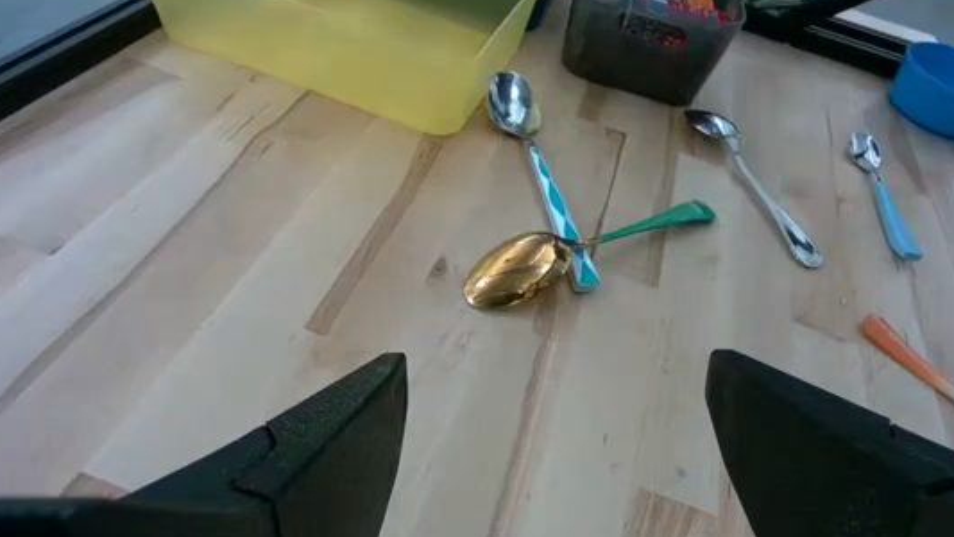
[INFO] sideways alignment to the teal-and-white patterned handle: 33 millimetres to the right
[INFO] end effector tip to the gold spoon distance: 215 millimetres
